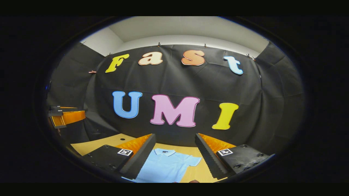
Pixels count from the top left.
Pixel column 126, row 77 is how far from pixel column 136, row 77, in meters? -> 0.144 m
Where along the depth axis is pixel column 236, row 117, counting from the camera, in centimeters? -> 59.1 cm
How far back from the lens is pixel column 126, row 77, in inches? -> 26.9 in
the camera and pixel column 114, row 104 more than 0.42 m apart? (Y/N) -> Y
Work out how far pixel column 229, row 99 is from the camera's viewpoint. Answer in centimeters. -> 58.7 cm
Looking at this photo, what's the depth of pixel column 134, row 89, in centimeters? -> 68.1 cm
